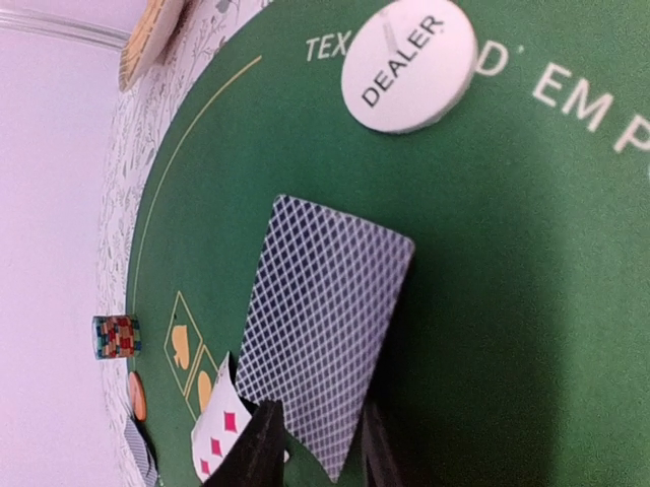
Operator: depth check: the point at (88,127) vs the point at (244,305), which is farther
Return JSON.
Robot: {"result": "point at (88,127)"}
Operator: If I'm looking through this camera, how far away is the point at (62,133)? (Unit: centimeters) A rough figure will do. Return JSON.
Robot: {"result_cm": 46}
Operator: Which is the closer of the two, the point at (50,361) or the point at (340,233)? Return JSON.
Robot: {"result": "point at (340,233)"}
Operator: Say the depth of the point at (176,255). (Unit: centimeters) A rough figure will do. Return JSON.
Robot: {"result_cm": 21}
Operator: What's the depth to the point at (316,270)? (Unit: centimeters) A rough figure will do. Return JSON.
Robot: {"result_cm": 10}
